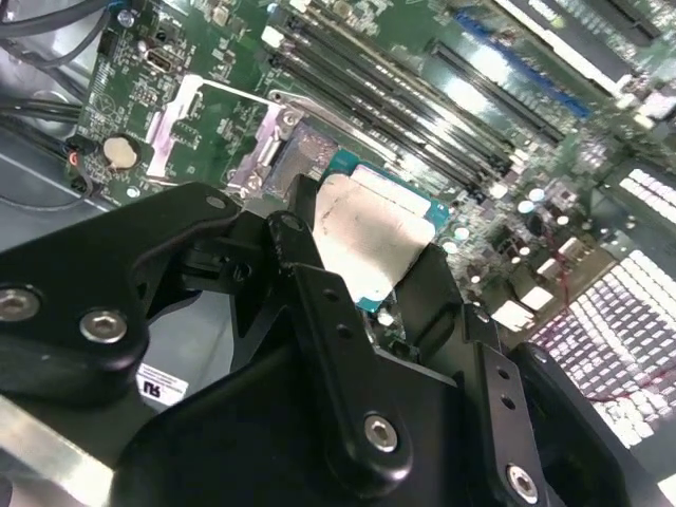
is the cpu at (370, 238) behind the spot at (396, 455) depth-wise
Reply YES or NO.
YES
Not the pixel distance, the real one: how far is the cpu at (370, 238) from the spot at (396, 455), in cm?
9.4 cm
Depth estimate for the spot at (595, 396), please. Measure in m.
0.207 m
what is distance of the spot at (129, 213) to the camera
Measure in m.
0.088 m
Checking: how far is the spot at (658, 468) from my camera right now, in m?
0.163 m
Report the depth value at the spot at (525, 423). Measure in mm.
83 mm
